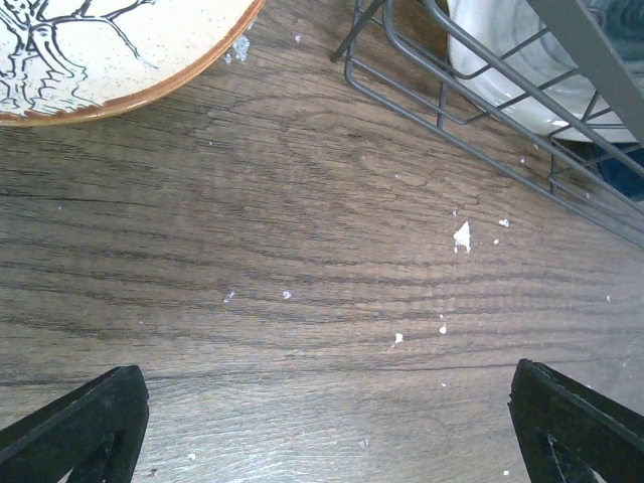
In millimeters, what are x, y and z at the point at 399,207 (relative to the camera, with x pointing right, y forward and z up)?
(40, 216, 20)

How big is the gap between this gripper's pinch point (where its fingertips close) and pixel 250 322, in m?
0.079

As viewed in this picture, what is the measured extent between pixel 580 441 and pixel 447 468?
0.562ft

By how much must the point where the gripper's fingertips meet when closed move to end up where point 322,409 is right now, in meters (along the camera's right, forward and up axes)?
(-0.002, 0.085, -0.041)

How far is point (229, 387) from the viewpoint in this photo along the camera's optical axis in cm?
16.0

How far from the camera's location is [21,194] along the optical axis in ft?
0.432

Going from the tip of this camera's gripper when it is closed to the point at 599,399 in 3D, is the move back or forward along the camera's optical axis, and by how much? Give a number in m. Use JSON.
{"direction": "back", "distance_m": 0.025}

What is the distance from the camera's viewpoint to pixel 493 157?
26.3 centimetres

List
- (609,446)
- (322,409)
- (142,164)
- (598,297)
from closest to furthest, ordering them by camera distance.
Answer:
1. (609,446)
2. (142,164)
3. (322,409)
4. (598,297)

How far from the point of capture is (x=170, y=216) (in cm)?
15.5

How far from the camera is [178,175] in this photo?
0.520ft

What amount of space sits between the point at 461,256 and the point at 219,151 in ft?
0.499

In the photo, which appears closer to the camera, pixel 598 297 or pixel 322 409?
pixel 322 409

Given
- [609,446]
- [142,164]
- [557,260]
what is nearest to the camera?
[609,446]

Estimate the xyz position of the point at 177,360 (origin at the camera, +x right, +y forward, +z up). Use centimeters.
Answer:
(-5.7, 15.1, -4.5)

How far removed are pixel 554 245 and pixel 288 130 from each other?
8.70 inches

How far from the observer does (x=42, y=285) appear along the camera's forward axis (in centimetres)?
13.2

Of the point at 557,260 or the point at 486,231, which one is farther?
the point at 557,260

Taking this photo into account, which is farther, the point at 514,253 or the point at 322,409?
the point at 514,253

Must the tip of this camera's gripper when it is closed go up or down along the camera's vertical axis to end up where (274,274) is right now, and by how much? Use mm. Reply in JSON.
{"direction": "up", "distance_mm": 22}

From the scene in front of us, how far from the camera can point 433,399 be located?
21.5 cm

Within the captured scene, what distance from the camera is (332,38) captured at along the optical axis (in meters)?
0.205

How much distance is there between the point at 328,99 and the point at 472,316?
0.151 m

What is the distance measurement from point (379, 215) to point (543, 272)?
0.150 m

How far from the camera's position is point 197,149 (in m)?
0.163

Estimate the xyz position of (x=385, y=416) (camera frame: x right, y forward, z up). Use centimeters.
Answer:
(3.0, 19.8, -8.6)

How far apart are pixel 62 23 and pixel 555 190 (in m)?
0.312
